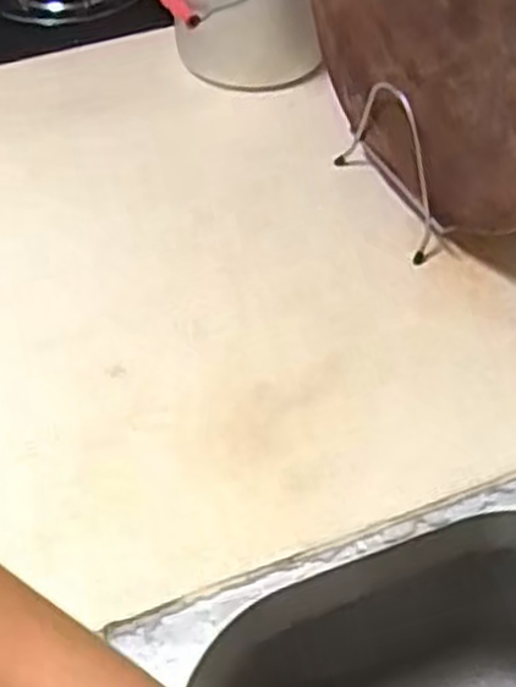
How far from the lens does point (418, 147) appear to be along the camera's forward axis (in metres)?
0.784

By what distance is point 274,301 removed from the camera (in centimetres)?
77.0

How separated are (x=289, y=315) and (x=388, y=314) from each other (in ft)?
0.282

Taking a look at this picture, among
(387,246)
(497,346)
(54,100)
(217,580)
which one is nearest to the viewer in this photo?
(217,580)

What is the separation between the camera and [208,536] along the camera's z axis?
2.055ft

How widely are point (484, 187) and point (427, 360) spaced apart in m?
0.149

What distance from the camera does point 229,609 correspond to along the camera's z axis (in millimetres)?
601

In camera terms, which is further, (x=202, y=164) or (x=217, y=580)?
(x=202, y=164)

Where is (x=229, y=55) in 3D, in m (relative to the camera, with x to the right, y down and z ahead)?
(-0.032, -0.326, 0.963)

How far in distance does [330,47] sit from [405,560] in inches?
18.55

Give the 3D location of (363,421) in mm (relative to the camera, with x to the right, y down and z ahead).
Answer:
(80, 58, 688)

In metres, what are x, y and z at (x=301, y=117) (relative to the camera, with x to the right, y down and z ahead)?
(0.049, -0.251, 0.961)

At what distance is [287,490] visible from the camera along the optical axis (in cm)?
64.9

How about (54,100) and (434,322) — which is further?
(54,100)

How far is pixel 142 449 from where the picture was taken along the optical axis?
670 millimetres

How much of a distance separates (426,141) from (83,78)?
444mm

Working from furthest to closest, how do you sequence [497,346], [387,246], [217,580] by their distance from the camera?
[387,246], [497,346], [217,580]

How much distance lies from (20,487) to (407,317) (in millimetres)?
350

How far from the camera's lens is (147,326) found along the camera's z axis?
0.737 meters

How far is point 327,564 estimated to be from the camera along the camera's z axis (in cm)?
62.5

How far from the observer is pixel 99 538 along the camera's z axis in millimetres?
623

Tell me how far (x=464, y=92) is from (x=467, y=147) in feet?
0.157
